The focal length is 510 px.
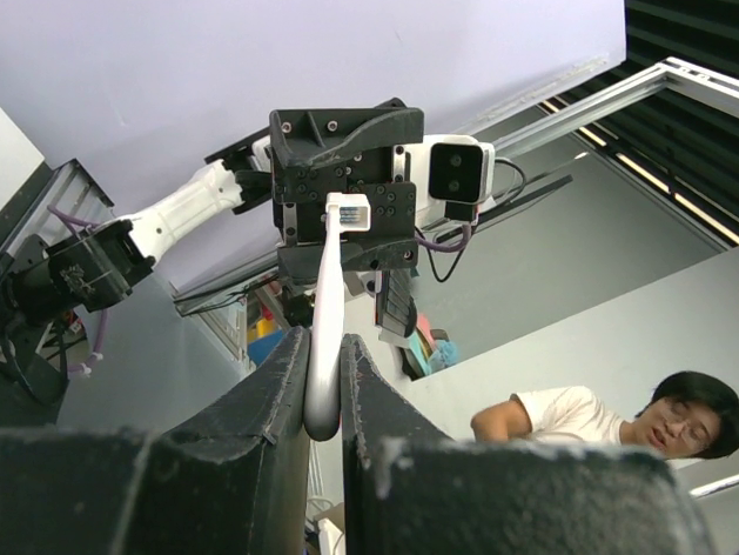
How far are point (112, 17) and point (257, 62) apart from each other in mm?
202

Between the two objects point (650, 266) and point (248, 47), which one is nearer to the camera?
point (248, 47)

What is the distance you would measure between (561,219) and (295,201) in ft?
10.841

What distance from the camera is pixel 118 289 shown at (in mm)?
518

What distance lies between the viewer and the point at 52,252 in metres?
0.509

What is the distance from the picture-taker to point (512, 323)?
3.005 m

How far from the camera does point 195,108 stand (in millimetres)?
767

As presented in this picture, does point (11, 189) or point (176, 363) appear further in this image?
point (176, 363)

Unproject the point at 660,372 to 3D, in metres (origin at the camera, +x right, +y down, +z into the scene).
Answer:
(1.422, 0.463, 2.535)

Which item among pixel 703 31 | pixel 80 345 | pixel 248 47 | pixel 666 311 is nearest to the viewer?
pixel 80 345

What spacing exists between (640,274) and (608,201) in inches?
24.39

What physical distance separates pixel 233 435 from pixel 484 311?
10.307 ft

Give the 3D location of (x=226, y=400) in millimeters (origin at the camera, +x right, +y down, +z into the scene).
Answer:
(-26, 22, 90)

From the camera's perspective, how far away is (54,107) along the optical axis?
0.712m

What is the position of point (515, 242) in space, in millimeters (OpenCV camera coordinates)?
(947, -226, 3373)

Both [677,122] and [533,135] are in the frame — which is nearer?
[533,135]

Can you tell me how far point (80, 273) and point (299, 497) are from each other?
499 millimetres

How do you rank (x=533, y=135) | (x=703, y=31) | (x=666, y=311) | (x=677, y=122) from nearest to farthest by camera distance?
(x=533, y=135) → (x=703, y=31) → (x=666, y=311) → (x=677, y=122)

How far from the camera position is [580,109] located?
2.650ft

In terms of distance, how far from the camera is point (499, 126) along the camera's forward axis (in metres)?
0.920

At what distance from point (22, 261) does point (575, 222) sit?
127.87 inches

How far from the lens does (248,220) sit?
34.84 inches

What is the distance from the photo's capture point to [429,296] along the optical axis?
334.1 centimetres
